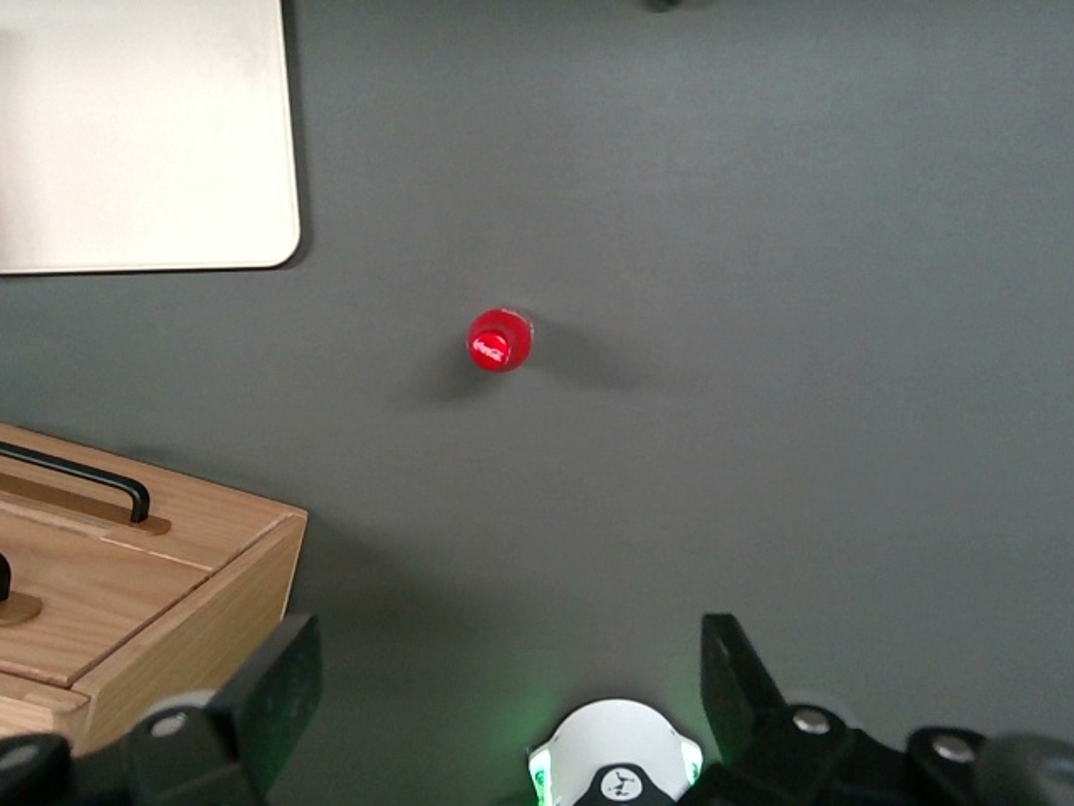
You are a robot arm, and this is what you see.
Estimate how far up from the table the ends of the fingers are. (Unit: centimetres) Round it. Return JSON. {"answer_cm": 49}
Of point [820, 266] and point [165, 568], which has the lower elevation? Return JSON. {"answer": "point [820, 266]"}
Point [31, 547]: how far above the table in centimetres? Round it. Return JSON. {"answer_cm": 19}
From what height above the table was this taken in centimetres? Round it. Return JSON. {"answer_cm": 63}
